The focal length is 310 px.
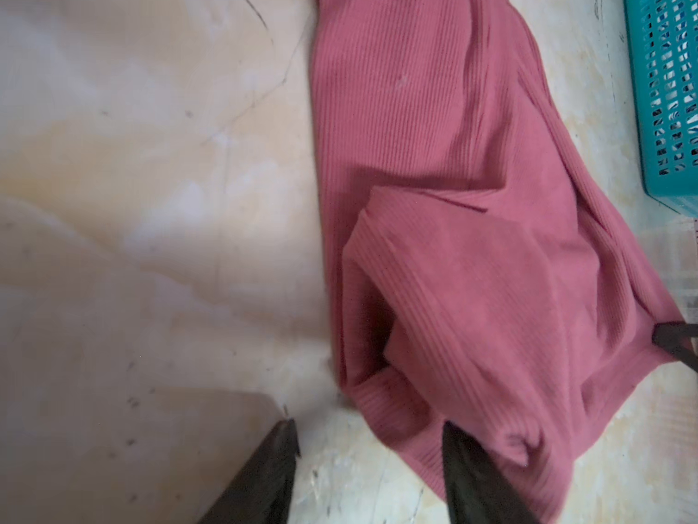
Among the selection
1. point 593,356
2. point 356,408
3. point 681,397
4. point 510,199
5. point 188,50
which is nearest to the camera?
point 188,50

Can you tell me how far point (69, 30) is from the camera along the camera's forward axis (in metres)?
0.08

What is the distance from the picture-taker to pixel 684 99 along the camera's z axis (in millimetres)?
304

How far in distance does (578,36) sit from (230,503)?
383 mm

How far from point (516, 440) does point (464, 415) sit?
0.01 meters

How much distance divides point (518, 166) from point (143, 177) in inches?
6.33

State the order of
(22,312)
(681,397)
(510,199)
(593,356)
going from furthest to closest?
(681,397) > (593,356) > (510,199) > (22,312)

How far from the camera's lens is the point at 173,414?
8.4cm

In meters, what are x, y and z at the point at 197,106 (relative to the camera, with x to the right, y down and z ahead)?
(-0.043, -0.042, 0.093)

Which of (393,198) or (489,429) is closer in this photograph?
(489,429)

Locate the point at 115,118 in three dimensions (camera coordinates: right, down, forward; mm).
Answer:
(-59, -34, 82)

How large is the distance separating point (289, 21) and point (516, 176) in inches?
4.81

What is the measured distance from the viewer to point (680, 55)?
0.31 meters

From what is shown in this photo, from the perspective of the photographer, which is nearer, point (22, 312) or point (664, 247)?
point (22, 312)

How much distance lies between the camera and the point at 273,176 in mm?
103

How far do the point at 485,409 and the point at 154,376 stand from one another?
0.08 meters

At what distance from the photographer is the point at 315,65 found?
0.11 m

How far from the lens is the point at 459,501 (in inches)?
2.77

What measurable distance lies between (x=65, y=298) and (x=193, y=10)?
0.08 metres

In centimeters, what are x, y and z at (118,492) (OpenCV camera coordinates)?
(-5.4, 5.1, 7.7)

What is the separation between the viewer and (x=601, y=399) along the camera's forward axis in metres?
0.20

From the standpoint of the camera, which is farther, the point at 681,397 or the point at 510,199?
the point at 681,397

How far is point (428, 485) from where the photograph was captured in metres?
0.11
